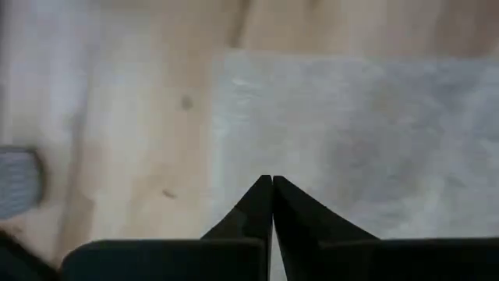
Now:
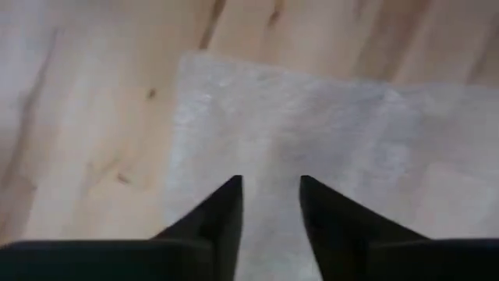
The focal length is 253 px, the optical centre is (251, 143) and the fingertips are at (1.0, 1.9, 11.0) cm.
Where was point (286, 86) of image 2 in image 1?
[339, 77]
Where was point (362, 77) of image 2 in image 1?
[442, 56]
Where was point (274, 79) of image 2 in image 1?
[323, 70]
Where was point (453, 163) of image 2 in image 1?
out of view
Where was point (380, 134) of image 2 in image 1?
[470, 129]
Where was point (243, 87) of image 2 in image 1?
[286, 83]
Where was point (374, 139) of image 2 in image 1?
[461, 134]
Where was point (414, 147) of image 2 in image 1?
out of view
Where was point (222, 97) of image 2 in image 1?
[263, 97]
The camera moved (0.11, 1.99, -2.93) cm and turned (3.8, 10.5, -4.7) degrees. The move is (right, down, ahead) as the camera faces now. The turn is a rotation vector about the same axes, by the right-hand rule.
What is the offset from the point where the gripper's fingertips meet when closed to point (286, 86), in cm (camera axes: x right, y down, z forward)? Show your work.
Same point in image 1: (339, 77)
Lens distortion: small
With the camera's turn undone = (339, 77) rotated by (-3.8, -10.5, 4.7) degrees = (293, 102)
Disparity in y = 102 - 86 = 16 px
Pixels from centre = 102 - 143 = -41 px
Depth = (focal length * move down - pixels from centre * move ahead) / disparity = (253 * 1.99 - (-41) * (-2.93)) / 16 = (503.47 - 120.13) / 16 = 383.34 / 16 = 24.0 cm
Right of the camera = (x - centre x) * depth / focal length = (286 - 251) * 24.0 / 253 = 3.3 cm
Down from the camera = (y - centre y) * depth / focal length = (86 - 143) * 24.0 / 253 = -5.4 cm
From the fingertips = (right, down, depth) - fingertips = (3.3, -5.4, 24.0) - (1.0, 1.9, 11.0) = (2.3, -7.3, 13.0) cm
Between the fingers? no
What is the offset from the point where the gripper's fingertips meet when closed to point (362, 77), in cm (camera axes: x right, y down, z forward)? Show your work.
Same point in image 1: (442, 56)
Lens distortion: small
With the camera's turn undone = (442, 56) rotated by (-3.8, -10.5, 4.7) degrees = (380, 95)
Disparity in x = 380 - 362 = 18 px
Pixels from centre = 380 - 251 = 129 px
Depth = (focal length * move right - pixels from centre * move ahead) / disparity = (253 * 0.11 - 129 * (-2.93)) / 18 = (27.83 - (-377.97)) / 18 = 405.8 / 18 = 22.5 cm
Right of the camera = (x - centre x) * depth / focal length = (362 - 251) * 22.5 / 253 = 9.9 cm
Down from the camera = (y - centre y) * depth / focal length = (77 - 143) * 22.5 / 253 = -5.9 cm
From the fingertips = (right, down, depth) - fingertips = (9.9, -5.9, 22.5) - (1.0, 1.9, 11.0) = (8.9, -7.8, 11.5) cm
Between the fingers? no
